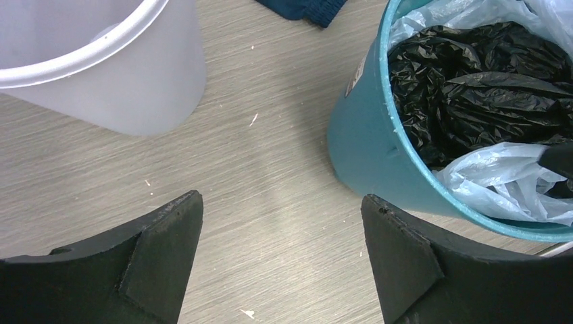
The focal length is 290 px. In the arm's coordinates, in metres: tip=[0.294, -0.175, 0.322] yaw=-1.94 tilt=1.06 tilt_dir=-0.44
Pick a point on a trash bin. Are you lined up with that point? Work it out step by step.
Trash bin: at (102, 60)
Where the gripper would land if lowered straight down: (261, 211)
Offset right in the image ≈ -0.116 m
Offset up in the image ≈ 0.095 m
Image right, in the arm's axes = (cos(yaw), sin(yaw)) = (cos(-1.94), sin(-1.94)) = (-0.361, -0.933)
Image up, in the arm's axes = (-sin(yaw), cos(yaw)) = (0.933, -0.361)
Move = offset right · image right + offset up · image up = -0.116 · (-0.361, -0.933) + 0.095 · (0.933, -0.361) = (0.131, 0.074) m
Goal = tip + move = (0.294, -0.175) + (0.131, 0.074) = (0.425, -0.101) m
Distance to move = √(0.131² + 0.074²) = 0.150 m
Lined up (within 0.02 m)? 0.150 ≥ 0.02, so no
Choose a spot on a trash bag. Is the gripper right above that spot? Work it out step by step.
Trash bag: at (482, 77)
Where the gripper would land if lowered straight down: (261, 211)
Offset right in the image ≈ 0.172 m
Offset up in the image ≈ 0.104 m
Image right, in the arm's axes = (cos(yaw), sin(yaw)) = (cos(-1.94), sin(-1.94)) = (-0.361, -0.933)
Image up, in the arm's axes = (-sin(yaw), cos(yaw)) = (0.933, -0.361)
Move = offset right · image right + offset up · image up = 0.172 · (-0.361, -0.933) + 0.104 · (0.933, -0.361) = (0.035, -0.198) m
Goal = tip + move = (0.294, -0.175) + (0.035, -0.198) = (0.329, -0.373) m
Distance to move = √(0.035² + (-0.198)²) = 0.201 m
Lined up (within 0.02 m)? 0.201 ≥ 0.02, so no
